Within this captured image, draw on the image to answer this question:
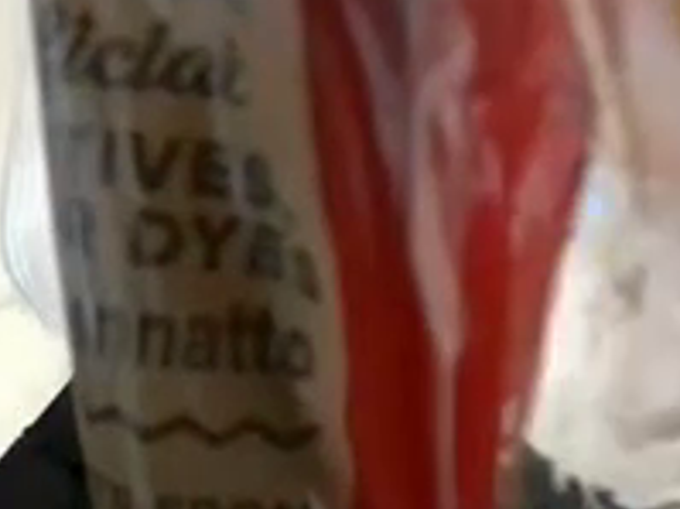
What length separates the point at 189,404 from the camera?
5.9 centimetres

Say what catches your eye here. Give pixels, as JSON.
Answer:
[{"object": "food packet", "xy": [357, 175]}]

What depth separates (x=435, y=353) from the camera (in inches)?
2.43

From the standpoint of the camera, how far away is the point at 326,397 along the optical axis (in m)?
0.060

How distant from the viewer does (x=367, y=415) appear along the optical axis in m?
0.061

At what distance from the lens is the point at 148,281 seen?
0.187 feet

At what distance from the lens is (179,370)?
0.058 m

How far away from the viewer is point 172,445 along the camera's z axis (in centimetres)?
5.9
